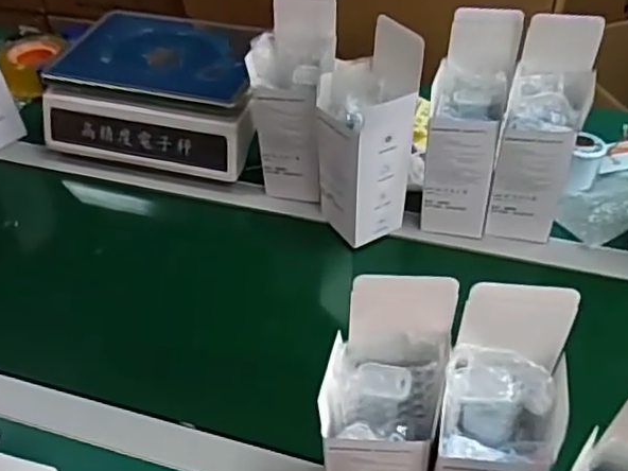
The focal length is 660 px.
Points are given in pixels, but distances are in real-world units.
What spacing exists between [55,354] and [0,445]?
534 millimetres

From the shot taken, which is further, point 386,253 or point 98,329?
point 98,329

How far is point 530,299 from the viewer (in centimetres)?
43.0

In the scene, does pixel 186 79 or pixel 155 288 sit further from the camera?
pixel 155 288

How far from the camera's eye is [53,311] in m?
1.120

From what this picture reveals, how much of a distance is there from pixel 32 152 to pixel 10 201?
0.328 ft

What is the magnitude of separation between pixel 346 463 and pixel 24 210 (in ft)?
2.524

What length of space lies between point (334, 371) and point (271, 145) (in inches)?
15.97

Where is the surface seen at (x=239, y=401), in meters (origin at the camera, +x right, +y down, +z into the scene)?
(-0.143, 0.317, 1.257)

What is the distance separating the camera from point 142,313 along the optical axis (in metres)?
1.213

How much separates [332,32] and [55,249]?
634 millimetres

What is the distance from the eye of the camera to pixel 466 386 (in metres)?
0.446

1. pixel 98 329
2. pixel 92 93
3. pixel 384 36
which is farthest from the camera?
pixel 98 329

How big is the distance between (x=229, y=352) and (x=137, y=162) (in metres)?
0.508

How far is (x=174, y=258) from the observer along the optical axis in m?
1.221

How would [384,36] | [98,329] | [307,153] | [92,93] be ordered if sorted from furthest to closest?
[98,329] → [92,93] → [307,153] → [384,36]

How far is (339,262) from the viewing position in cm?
82.1

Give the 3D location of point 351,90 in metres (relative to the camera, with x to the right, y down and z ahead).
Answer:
(0.039, -0.152, 0.701)

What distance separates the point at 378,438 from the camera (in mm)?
451

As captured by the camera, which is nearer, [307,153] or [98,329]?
[307,153]

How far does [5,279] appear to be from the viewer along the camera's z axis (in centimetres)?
105.7

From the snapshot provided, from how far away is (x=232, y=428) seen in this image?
125.3cm

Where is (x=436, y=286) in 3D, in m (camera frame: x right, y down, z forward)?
(0.080, 0.034, 0.435)
